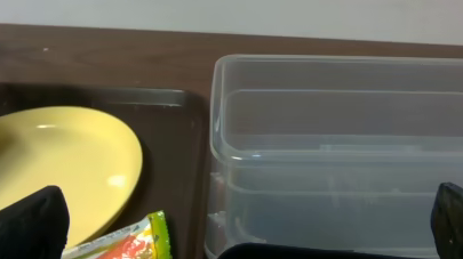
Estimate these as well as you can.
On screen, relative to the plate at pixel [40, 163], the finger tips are lower.
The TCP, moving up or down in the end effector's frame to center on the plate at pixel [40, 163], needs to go 14 centimeters down.
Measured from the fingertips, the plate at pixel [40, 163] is 31 centimeters away.
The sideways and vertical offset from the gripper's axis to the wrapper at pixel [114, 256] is 9 centimeters left and 14 centimeters down.
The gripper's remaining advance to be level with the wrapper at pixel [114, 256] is 11 centimeters.
